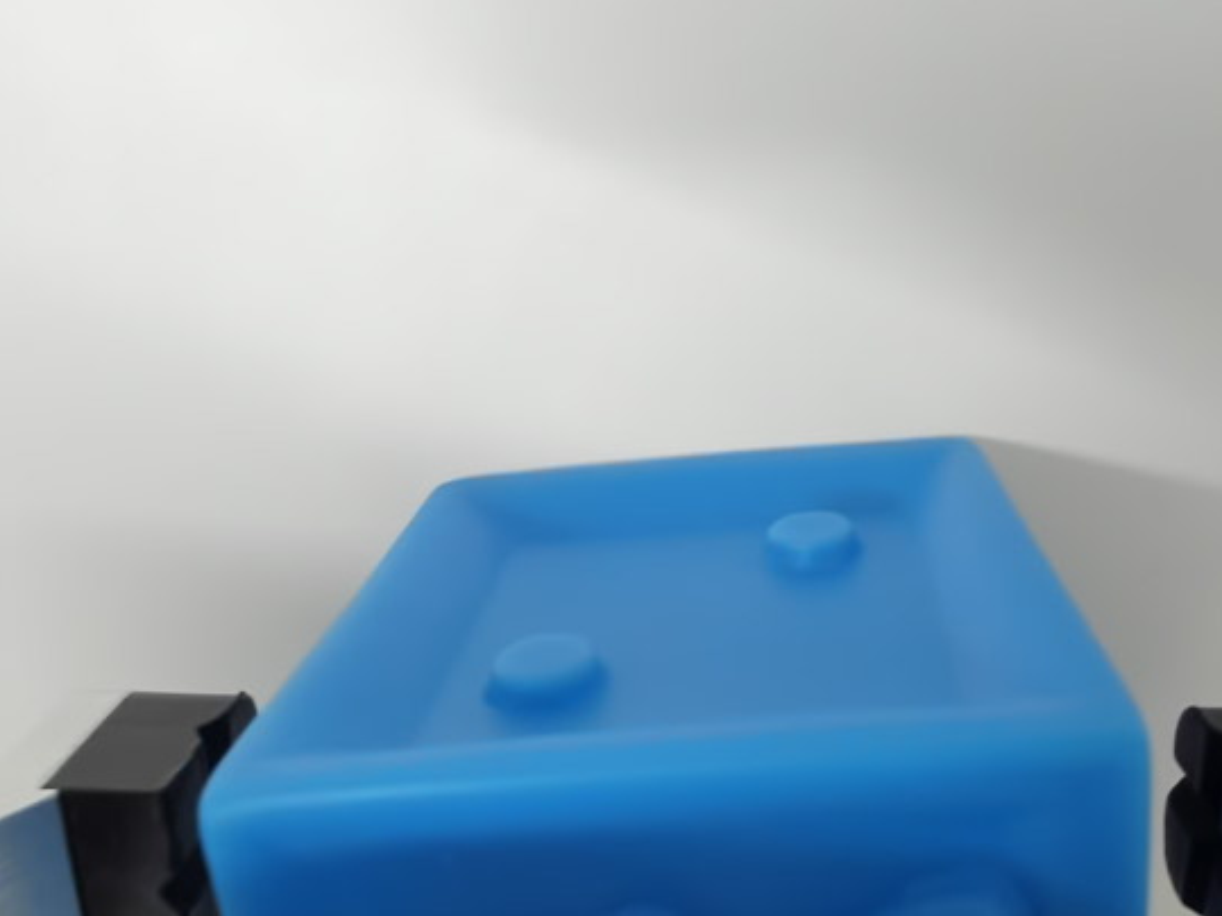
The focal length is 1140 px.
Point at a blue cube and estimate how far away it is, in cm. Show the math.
Pixel: (937, 756)
Opposite edges: (273, 705), (1132, 705)
Apparent size = 1132 - 273 = 859 px
True size: about 5.3 cm
Distance = focal length * true size / apparent size = 1140 * 5.3 / 859 = 7.0 cm
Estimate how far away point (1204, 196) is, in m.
0.105
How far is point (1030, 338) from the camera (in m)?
0.109
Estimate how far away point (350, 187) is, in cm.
10.5
